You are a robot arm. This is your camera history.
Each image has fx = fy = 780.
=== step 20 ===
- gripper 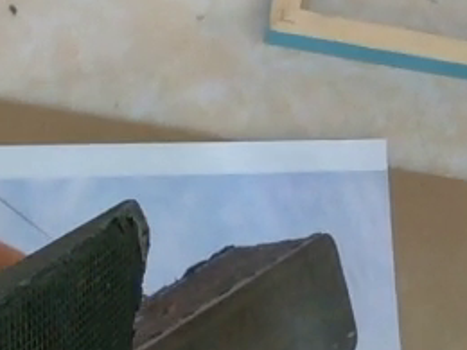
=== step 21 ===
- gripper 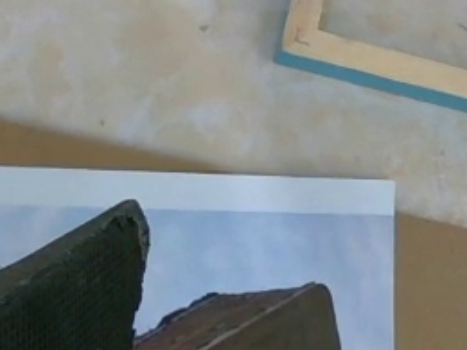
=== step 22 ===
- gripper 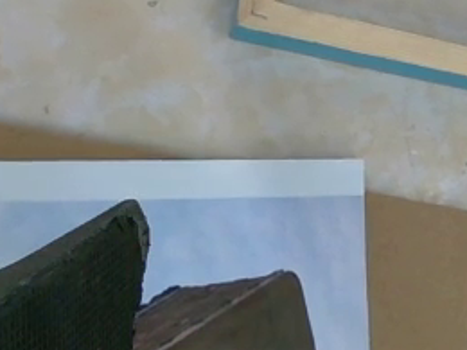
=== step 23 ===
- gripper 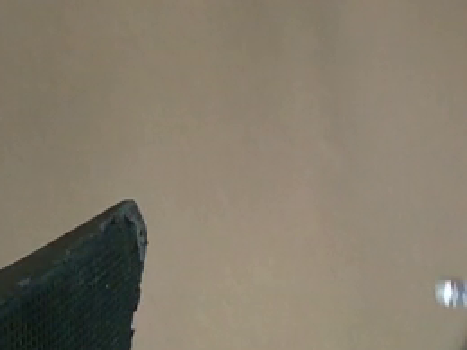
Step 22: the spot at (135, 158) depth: 338 millimetres
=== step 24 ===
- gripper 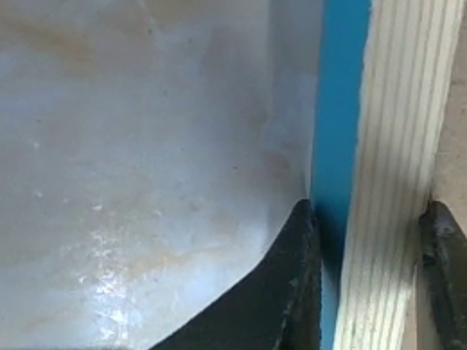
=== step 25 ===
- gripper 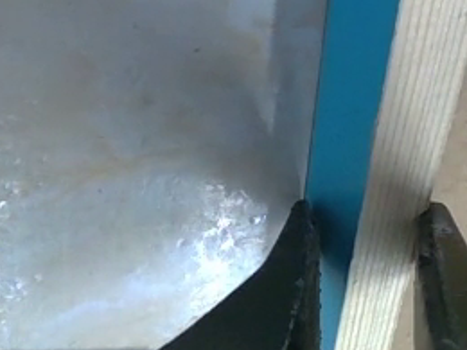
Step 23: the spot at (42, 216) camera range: 307 millimetres
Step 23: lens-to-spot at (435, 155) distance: 333 millimetres
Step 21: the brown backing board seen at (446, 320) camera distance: 353 millimetres
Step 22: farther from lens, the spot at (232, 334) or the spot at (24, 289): The spot at (232, 334)
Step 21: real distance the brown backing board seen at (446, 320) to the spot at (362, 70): 122 millimetres
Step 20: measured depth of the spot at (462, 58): 396 millimetres
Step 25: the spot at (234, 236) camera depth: 152 millimetres
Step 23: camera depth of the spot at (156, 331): 325 millimetres
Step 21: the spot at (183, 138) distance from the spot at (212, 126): 14 millimetres
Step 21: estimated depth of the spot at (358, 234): 353 millimetres
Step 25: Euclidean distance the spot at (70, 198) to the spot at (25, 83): 24 millimetres
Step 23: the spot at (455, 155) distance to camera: 335 millimetres
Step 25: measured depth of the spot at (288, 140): 139 millimetres
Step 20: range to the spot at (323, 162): 396 millimetres
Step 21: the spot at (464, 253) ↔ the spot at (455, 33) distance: 111 millimetres
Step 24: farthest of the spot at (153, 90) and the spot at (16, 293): The spot at (16, 293)
